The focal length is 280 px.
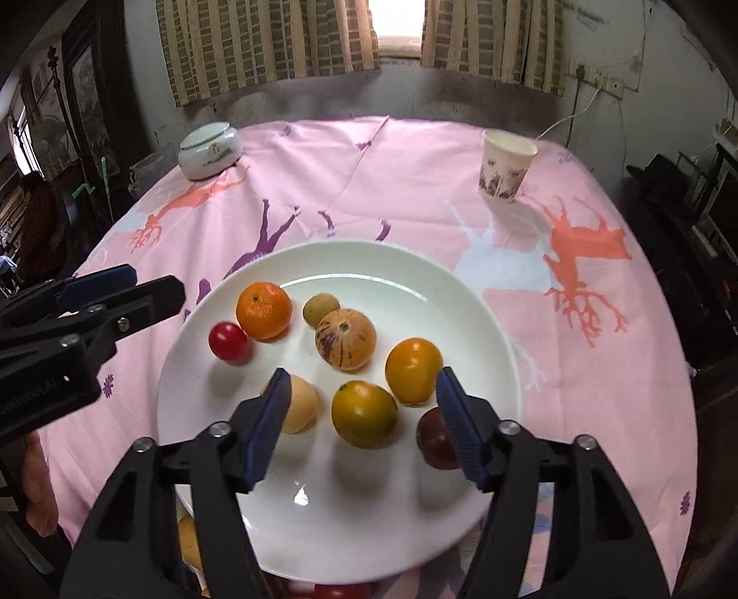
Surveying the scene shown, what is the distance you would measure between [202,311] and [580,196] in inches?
19.73

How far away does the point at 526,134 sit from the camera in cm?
77.9

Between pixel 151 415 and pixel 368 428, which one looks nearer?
pixel 368 428

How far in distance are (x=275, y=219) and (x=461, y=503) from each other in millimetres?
333

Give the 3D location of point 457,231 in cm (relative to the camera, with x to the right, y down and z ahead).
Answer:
(9.9, -7.5, 29.0)

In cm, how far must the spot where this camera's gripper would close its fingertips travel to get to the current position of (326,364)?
8.1

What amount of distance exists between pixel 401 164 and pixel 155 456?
0.433 m

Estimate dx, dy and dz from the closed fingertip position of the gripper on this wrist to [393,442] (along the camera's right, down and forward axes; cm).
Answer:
(1.7, 5.5, 3.8)

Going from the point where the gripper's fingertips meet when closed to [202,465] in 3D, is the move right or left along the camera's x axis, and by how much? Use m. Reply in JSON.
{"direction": "left", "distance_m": 0.044}

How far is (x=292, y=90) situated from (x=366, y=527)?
1.239 m

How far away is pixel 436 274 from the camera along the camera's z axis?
218 mm

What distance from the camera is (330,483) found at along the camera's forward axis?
0.152 metres

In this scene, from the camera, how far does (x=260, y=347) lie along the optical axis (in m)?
0.215

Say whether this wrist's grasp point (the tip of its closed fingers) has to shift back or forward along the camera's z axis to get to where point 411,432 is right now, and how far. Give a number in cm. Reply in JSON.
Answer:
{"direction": "forward", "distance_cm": 4.1}

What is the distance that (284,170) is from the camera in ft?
1.343

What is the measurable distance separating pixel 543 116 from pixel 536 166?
0.638 m

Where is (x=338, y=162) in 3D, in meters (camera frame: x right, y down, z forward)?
(-0.043, -0.218, 0.408)

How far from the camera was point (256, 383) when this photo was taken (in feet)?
0.647

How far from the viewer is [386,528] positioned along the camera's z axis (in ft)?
0.426

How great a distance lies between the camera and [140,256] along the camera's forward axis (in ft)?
1.035

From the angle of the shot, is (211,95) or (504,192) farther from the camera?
(211,95)

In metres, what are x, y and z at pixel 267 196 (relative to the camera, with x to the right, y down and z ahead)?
(-0.133, -0.142, 0.351)

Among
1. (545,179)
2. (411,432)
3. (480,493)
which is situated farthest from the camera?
(545,179)

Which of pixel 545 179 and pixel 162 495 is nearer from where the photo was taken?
pixel 162 495

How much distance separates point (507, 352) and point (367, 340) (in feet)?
0.310

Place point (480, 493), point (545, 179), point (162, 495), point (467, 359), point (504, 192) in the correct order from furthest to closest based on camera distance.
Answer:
point (545, 179), point (504, 192), point (467, 359), point (480, 493), point (162, 495)

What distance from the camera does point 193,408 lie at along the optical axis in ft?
0.579
